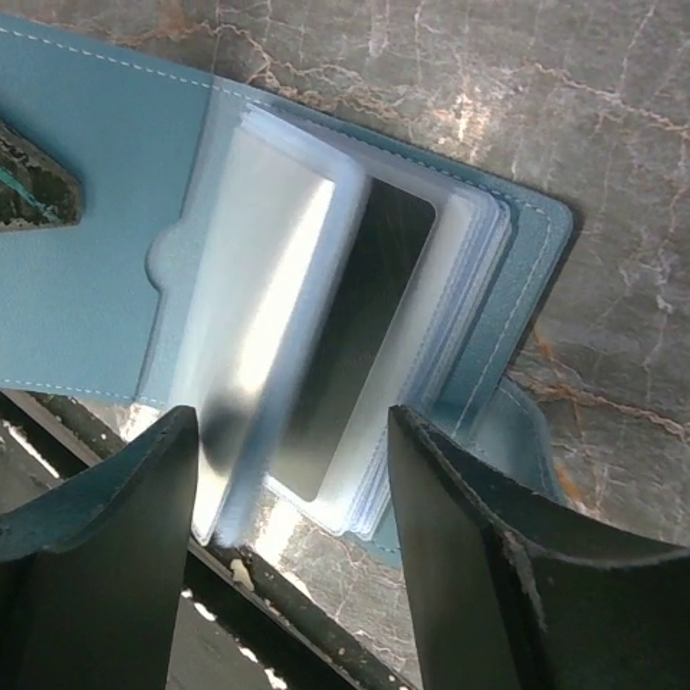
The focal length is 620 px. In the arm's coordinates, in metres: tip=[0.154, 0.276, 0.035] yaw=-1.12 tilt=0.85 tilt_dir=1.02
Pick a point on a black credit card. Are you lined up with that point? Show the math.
Black credit card: pixel (361, 328)
Where the gripper would land if it went straight down: (292, 418)
Gap right in the image ≈ 0.014 m
Gap up in the image ≈ 0.022 m
Image right, in the arm's axes = (cos(yaw), sin(yaw)) = (cos(-1.12), sin(-1.12)) = (0.436, -0.900)
Image up, in the arm's axes = (-sin(yaw), cos(yaw)) = (0.900, 0.436)
Move = gap right * image right + gap up * image up = 0.014 * (0.436, -0.900) + 0.022 * (0.900, 0.436) = (0.026, -0.003) m
Goal = tip + move = (0.154, 0.276) + (0.026, -0.003) = (0.180, 0.273) m
Length of the move = sqrt(0.026^2 + (-0.003)^2) = 0.026 m
Lined up (within 0.02 m)? 0.026 >= 0.02, so no
